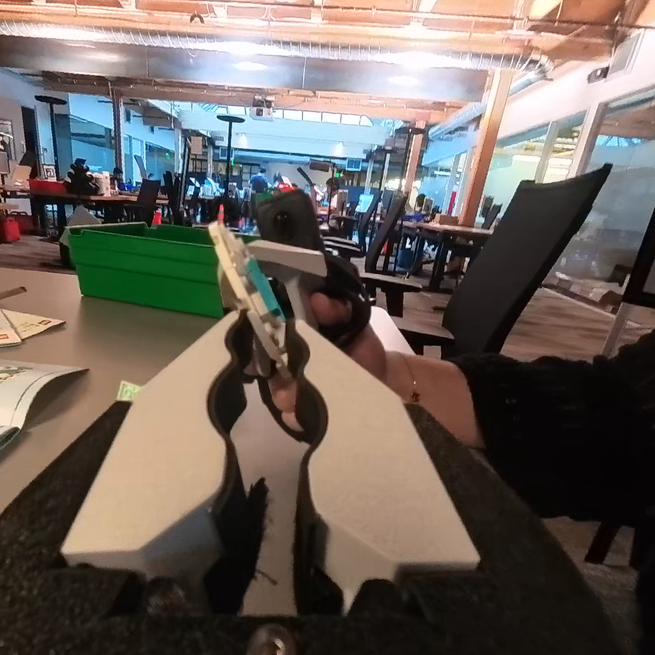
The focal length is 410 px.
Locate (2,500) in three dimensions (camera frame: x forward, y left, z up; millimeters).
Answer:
(199, 182, -97)

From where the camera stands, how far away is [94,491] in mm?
66

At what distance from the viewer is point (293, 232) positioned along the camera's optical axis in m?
0.326

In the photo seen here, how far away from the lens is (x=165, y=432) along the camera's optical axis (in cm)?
8.0

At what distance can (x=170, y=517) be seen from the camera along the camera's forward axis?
6.3cm

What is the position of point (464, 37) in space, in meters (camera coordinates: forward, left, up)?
(5.392, -1.483, 3.282)

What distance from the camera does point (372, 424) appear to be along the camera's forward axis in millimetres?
90

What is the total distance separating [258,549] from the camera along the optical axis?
203 millimetres

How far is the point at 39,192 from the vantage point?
399.6 centimetres

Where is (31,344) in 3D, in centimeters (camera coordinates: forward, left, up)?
(40.3, 32.1, -1.9)

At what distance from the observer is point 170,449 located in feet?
0.252

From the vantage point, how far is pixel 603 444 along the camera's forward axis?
32.8 cm
